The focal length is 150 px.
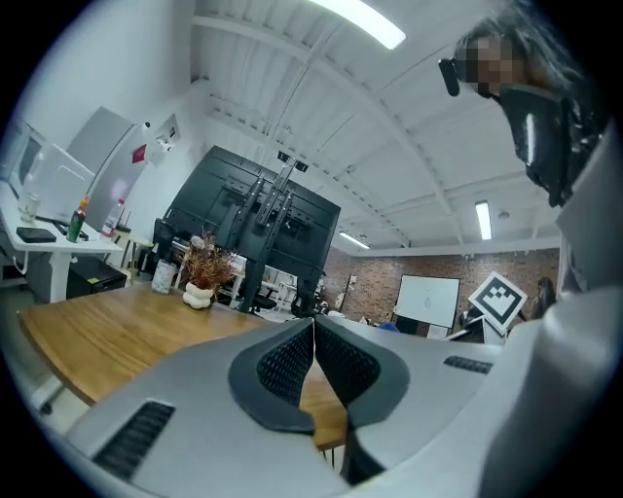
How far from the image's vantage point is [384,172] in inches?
82.99

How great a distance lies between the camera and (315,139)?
76.78 inches

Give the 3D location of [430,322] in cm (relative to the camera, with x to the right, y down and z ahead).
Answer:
(232.4, 146.8, 225.2)

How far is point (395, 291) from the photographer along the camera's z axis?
12.293ft

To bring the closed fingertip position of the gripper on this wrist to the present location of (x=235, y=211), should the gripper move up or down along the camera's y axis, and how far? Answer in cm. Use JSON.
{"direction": "up", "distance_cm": 29.1}

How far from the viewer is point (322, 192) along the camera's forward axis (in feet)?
10.450

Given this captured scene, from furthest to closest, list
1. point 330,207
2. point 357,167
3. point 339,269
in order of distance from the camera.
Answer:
point 339,269 → point 357,167 → point 330,207

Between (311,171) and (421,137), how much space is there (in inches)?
70.35

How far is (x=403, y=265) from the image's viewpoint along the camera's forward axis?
154.63 inches

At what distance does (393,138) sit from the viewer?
4.905ft

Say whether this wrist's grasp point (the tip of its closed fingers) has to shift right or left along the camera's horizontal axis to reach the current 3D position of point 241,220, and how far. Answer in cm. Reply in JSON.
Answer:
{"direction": "left", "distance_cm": 42.2}

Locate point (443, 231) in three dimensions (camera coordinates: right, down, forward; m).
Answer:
(3.096, -0.385, 2.799)

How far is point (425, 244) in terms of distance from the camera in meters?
3.562

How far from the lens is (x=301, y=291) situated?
8.587 feet

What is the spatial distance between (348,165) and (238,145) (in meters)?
2.137

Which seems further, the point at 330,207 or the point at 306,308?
the point at 306,308

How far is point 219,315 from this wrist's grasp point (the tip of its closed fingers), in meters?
0.565

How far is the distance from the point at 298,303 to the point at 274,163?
2.774 m

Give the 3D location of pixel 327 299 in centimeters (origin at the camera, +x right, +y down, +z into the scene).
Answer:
(49.4, 169.3, 470.4)

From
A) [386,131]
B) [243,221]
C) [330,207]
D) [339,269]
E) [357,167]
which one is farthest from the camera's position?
[339,269]

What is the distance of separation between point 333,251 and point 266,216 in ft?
14.307

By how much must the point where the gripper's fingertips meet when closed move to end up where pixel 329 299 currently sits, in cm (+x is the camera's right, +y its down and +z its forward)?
(55.3, 164.7, 461.2)

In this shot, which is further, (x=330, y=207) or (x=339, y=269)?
(x=339, y=269)

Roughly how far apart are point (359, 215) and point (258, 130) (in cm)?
284.9

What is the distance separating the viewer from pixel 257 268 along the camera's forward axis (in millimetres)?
812

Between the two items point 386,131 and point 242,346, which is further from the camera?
point 386,131

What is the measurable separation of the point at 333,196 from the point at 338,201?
197 millimetres
